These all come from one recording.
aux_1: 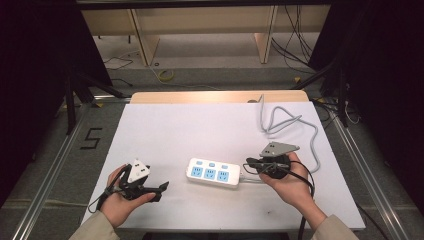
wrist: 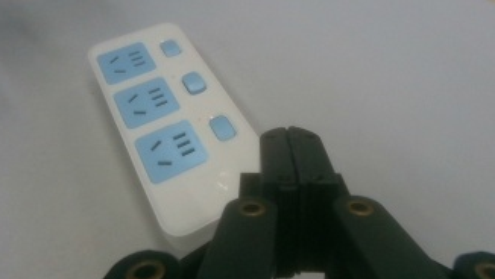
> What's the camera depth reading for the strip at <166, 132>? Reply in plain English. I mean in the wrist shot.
About 19.9 centimeters.
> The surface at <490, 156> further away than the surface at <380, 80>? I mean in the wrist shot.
no
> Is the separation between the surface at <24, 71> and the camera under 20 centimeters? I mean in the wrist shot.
no
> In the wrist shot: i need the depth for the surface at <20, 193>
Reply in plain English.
Roughly 21.0 centimeters from the viewpoint.
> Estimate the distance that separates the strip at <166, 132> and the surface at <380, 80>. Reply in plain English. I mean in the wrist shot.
~17.5 centimeters
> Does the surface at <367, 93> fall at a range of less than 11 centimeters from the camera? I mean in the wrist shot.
no
